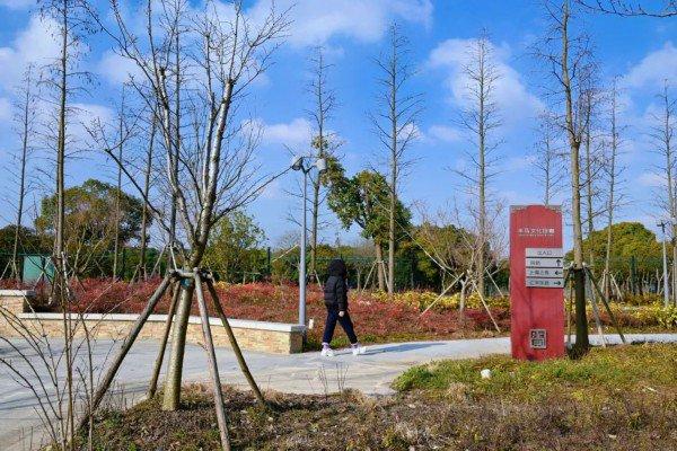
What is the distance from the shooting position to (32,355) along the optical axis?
1088 cm

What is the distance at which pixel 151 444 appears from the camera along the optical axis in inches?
178

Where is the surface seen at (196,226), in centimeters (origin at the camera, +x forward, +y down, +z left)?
(551, 0, 116)

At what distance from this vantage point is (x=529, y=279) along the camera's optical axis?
915 cm

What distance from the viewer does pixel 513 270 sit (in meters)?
9.19

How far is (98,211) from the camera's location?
22578mm

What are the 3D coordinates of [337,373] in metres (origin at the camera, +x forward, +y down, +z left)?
(8.20, 1.82, 0.01)

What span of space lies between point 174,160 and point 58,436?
2332 mm

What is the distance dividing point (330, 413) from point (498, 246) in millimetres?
15869

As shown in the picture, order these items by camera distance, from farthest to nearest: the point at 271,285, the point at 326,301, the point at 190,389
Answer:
the point at 271,285 → the point at 326,301 → the point at 190,389

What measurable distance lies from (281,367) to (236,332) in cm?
257

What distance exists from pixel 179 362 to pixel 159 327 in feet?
27.1

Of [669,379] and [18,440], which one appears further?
[669,379]

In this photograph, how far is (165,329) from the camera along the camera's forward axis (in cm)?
564

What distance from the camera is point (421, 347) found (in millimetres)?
11727

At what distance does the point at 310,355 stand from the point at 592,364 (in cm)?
444

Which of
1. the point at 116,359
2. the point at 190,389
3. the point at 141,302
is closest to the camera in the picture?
the point at 116,359

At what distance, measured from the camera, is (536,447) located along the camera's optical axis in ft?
15.0

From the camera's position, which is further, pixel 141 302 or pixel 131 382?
pixel 141 302

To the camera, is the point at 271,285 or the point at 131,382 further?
the point at 271,285

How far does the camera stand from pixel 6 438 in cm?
541

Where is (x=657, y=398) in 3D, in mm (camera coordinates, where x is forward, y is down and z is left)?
(5977, 1546, -2845)

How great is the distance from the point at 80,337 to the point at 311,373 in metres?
6.67
